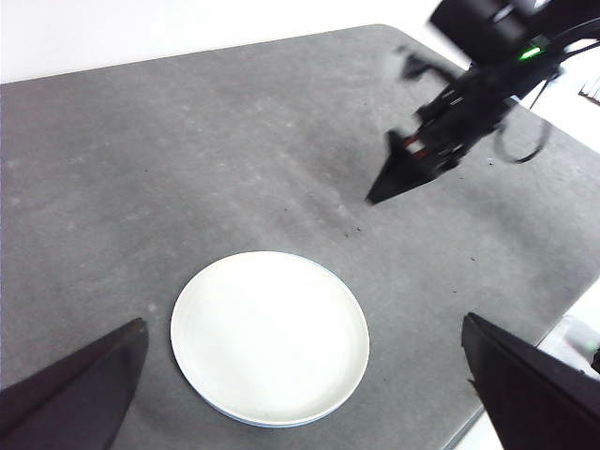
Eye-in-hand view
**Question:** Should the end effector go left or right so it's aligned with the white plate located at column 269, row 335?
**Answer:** left

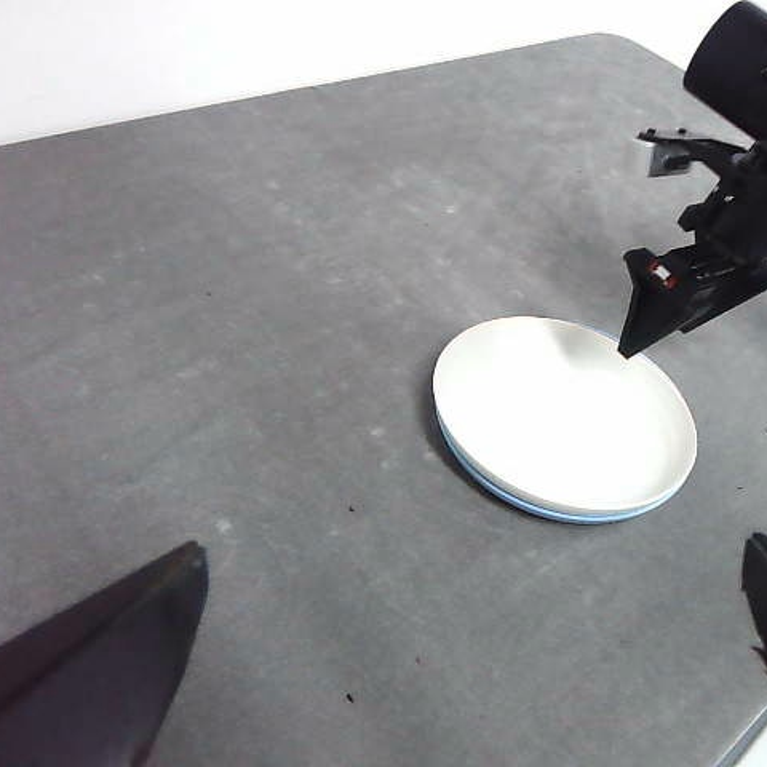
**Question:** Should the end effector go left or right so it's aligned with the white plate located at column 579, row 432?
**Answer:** right

